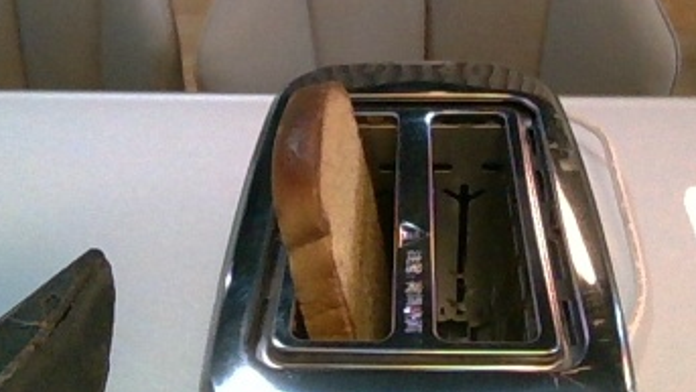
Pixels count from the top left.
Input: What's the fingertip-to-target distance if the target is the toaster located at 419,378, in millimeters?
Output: 181 mm.
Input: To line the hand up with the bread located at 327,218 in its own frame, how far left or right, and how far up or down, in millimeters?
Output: Left 26 mm, down 113 mm.
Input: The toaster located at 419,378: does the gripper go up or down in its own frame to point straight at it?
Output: Down.
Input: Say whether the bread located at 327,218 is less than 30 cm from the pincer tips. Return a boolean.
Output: True
